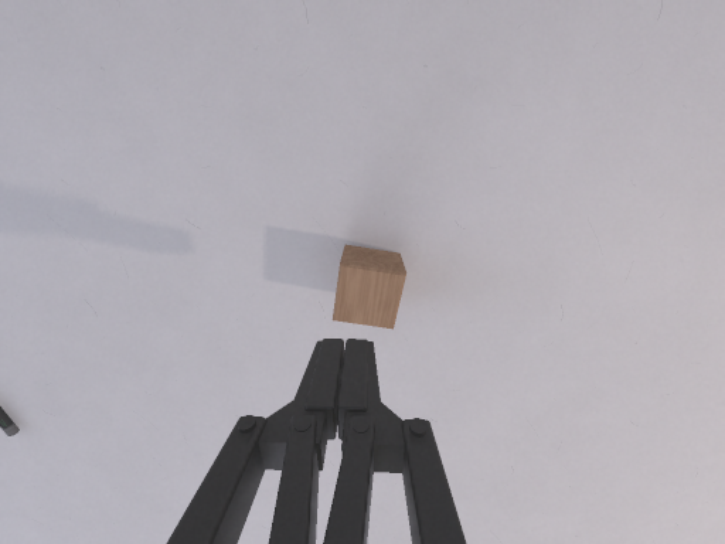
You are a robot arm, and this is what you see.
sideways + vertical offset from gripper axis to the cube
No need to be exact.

9 mm right, then 10 mm up

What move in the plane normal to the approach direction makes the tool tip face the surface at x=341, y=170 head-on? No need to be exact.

7 mm left, then 66 mm up

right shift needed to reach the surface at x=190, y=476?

no

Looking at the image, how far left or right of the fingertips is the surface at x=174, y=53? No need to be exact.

89 mm left

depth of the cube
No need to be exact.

147 mm

